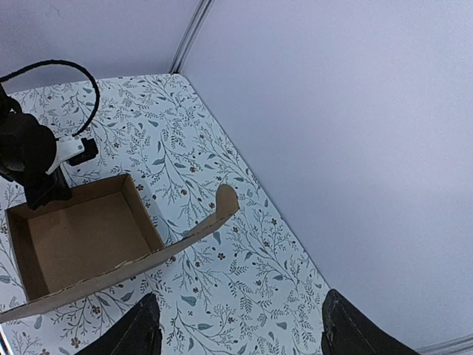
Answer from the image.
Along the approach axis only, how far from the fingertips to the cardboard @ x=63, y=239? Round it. 24 cm
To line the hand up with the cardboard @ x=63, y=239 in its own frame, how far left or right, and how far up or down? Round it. Left: 33 cm, down: 18 cm
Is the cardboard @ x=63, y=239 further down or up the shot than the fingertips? Up
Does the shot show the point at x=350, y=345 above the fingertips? No
